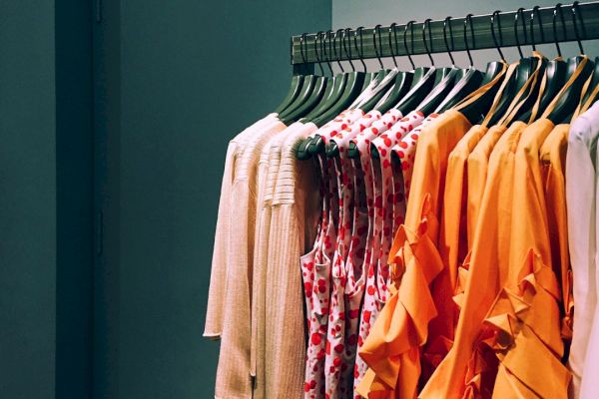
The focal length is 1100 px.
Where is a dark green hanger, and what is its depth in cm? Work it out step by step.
Location: (395, 88)
Endpoints: (335, 156), (396, 24)
Span in the image = sqrt((396 - 335)^2 + (156 - 24)^2) = 145 px
Physical span: about 31.1 cm
Depth = focal length * physical span / span in the image = 1100 * 31.1 / 145 = 235.9 cm
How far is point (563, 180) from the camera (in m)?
1.974
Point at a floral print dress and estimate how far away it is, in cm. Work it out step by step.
Location: (372, 233)
Endpoints: (354, 395), (384, 114)
Span in the image = sqrt((384 - 354)^2 + (395 - 114)^2) = 283 px
Physical span: about 57.3 cm
Depth = focal length * physical span / span in the image = 1100 * 57.3 / 283 = 222.7 cm
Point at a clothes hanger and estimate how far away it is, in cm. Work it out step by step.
Location: (436, 88)
Endpoints: (378, 157), (464, 28)
Span in the image = sqrt((464 - 378)^2 + (157 - 28)^2) = 155 px
Physical span: about 32.1 cm
Depth = focal length * physical span / span in the image = 1100 * 32.1 / 155 = 227.8 cm
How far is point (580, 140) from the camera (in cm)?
189.9
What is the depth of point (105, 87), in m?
3.037
